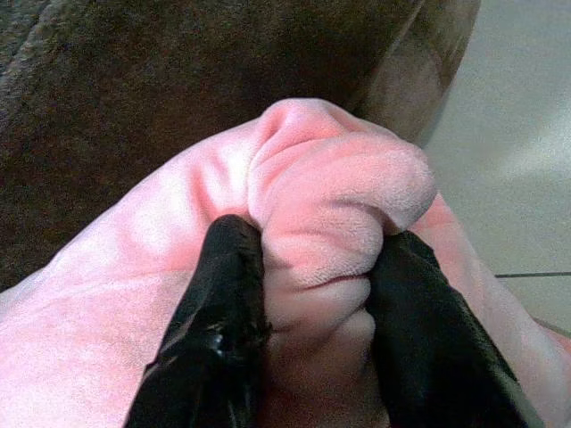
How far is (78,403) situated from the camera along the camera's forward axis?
0.078 meters

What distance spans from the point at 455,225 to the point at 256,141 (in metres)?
0.066

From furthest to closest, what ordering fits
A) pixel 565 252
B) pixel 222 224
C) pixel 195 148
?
pixel 565 252
pixel 195 148
pixel 222 224

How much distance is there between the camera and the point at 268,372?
6.7cm

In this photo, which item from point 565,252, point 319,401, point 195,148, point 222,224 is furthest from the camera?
point 565,252

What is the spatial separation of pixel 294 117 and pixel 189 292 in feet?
0.188

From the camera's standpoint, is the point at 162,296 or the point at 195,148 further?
the point at 195,148

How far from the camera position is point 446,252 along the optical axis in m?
0.105

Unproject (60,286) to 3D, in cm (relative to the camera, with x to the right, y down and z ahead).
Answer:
(-6.4, 2.2, 10.2)

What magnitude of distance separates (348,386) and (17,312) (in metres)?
0.094

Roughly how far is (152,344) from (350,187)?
0.058 meters

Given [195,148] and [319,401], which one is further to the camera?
[195,148]

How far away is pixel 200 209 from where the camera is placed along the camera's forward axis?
10.4 cm

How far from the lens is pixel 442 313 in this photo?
0.061 meters

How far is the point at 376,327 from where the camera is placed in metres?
0.068

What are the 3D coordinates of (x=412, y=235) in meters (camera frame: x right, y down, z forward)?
(0.027, 0.005, 0.077)

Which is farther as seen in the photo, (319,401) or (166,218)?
(166,218)

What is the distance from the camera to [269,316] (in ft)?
0.224

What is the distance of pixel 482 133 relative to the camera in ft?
1.148

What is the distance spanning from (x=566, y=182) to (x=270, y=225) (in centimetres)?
33.9

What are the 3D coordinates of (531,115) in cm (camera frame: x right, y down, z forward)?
(22.8, -8.8, 33.3)

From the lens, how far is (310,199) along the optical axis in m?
0.072
